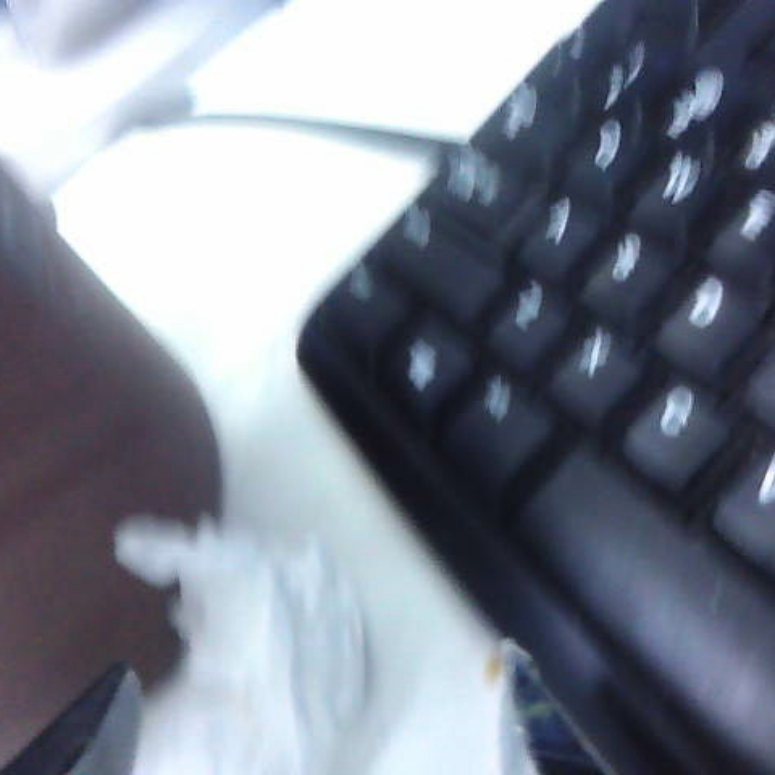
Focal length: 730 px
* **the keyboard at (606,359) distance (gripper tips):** 3.1 in
